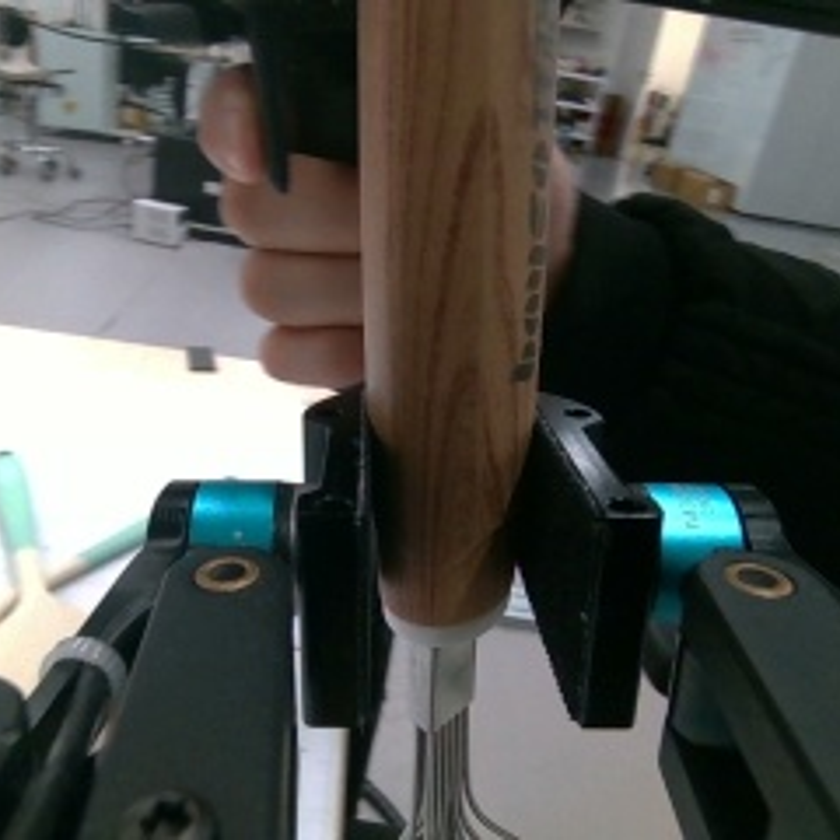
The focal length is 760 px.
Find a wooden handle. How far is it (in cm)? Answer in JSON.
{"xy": [456, 54], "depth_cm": 7.3}
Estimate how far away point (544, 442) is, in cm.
8.9
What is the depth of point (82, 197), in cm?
345.8
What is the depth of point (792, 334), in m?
0.257
